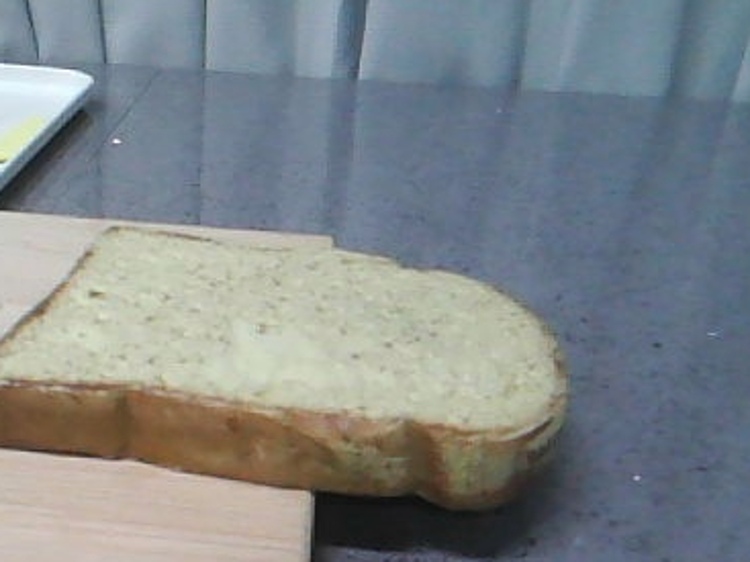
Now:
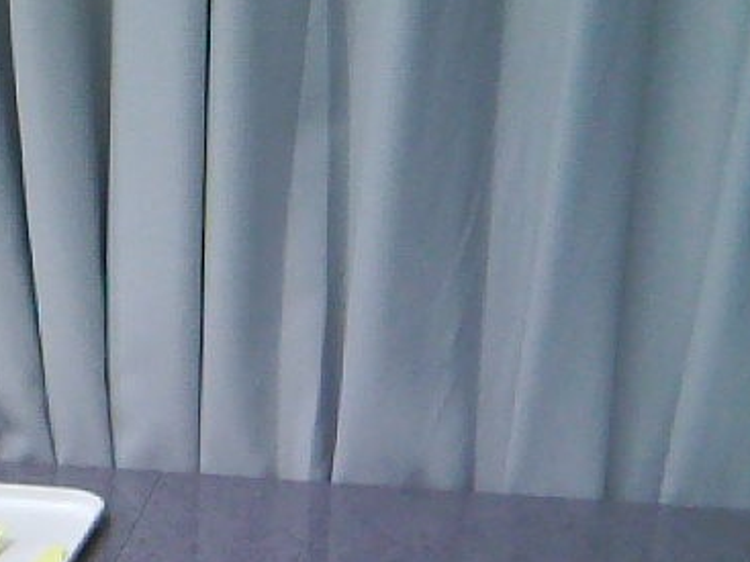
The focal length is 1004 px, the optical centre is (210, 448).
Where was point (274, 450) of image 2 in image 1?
[291, 50]
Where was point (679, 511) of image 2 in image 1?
out of view
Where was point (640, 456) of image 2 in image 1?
[719, 41]
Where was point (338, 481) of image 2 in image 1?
[364, 77]
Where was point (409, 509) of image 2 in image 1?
[447, 103]
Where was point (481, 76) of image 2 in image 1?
out of view
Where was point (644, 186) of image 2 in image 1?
out of view
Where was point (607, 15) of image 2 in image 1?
out of view
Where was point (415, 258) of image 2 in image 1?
out of view
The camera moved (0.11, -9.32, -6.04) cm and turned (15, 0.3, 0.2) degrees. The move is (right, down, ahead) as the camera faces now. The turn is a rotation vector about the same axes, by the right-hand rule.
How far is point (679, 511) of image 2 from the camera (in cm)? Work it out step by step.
Match in image 1: out of view, so can't triangulate
Depth by eye ≈ 77.8 cm
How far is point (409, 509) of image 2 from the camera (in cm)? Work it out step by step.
Match in image 1: (447, 103)
Lens distortion: small
Without the rotation = (447, 103) rotated by (-15, -0.3, -0.2) degrees = (429, 378)
Parallax in y = 378 - 509 = -131 px
Pixels from centre = 378 - 448 = -70 px
Depth = (focal length × move down - pixels from centre × move ahead) / parallax = (1004 × (-9.32) - (-70) × (-6.04)) / (-131) = (-9357.28 - 422.8) / (-131) = -9780.08 / (-131) = 74.7 cm
